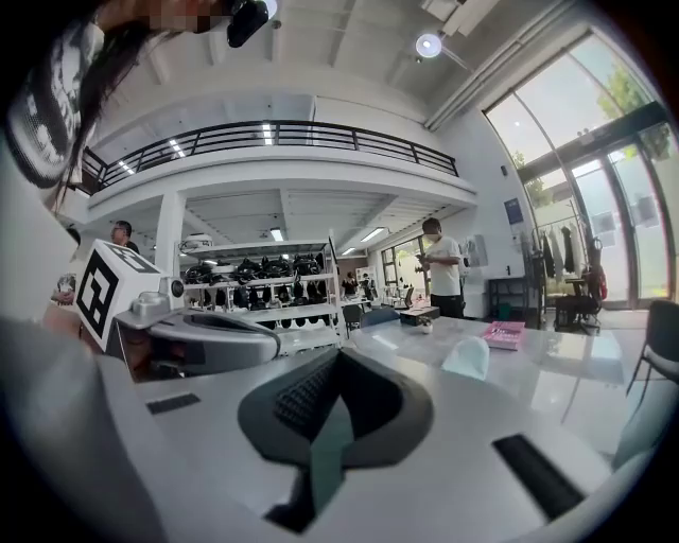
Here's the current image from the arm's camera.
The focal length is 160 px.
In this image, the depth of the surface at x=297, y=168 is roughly 1740 mm.
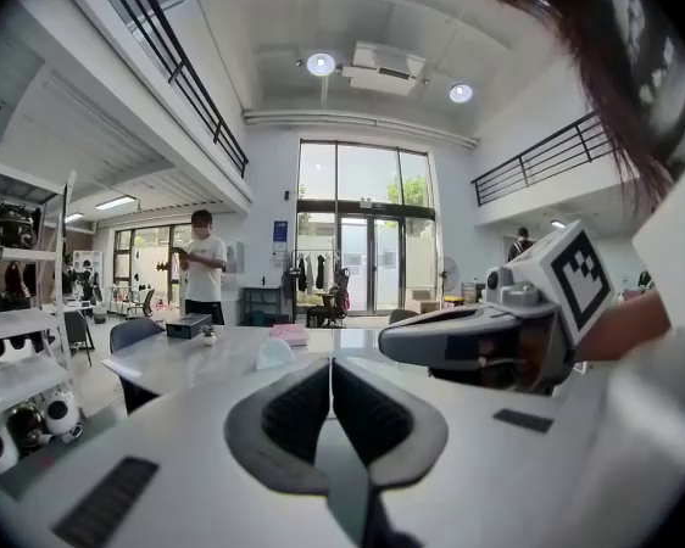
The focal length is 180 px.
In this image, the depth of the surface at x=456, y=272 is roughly 3908 mm.
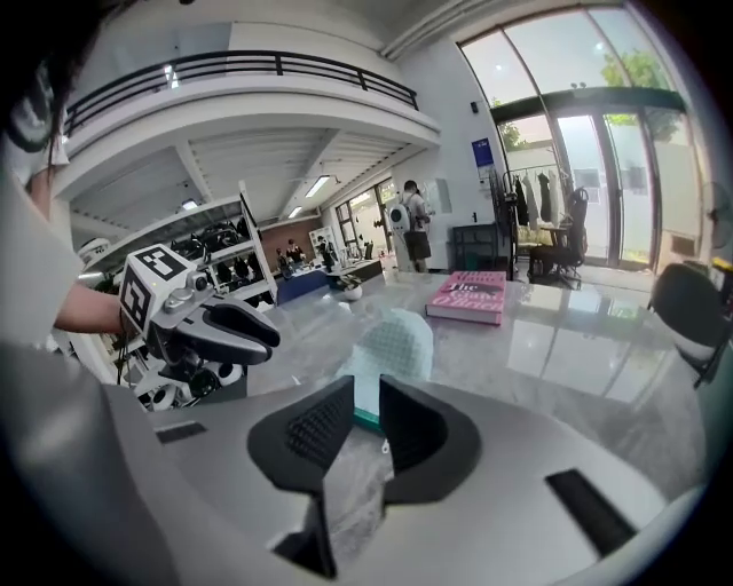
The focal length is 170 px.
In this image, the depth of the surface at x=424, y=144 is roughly 2473 mm.
